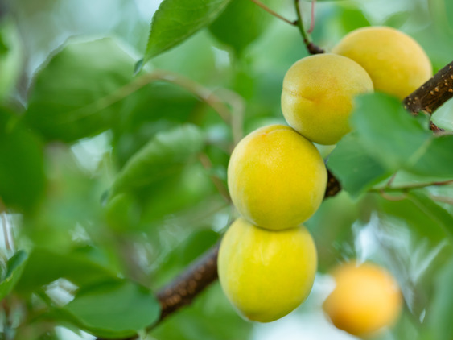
| camera depth of the apricot fruit cluster | 0.322 m. |
| the point at [272, 246] vs the blurred leaf seen at [413, 142] nearer | The blurred leaf seen at [413, 142]. |
| the yellow apricot seen at [276, 177] camera distance | 0.321 m. |
| Distance (the blurred leaf seen at [413, 142], the yellow apricot seen at [276, 177]) | 0.086 m. |
